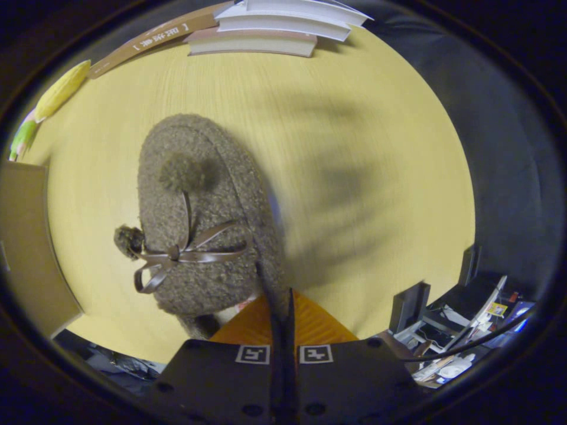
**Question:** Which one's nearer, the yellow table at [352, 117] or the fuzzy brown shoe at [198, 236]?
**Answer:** the fuzzy brown shoe

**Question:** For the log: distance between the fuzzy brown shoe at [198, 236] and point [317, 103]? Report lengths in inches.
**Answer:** approximately 7.3 in

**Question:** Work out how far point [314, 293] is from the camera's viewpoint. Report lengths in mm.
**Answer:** approximately 172 mm

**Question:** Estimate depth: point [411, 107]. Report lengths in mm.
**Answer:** approximately 194 mm

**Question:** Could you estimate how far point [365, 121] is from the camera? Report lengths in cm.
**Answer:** approximately 18.0 cm

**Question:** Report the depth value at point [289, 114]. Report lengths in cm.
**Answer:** approximately 16.8 cm

